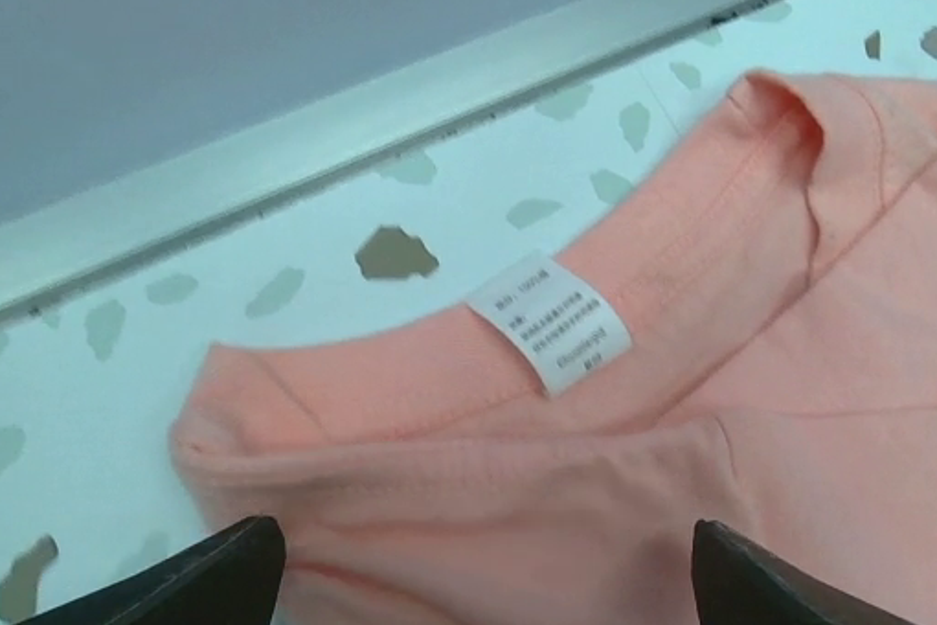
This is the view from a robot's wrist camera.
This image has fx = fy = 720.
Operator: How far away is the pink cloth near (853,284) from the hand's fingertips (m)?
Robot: About 0.122 m
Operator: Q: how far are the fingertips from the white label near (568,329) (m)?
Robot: About 0.059 m
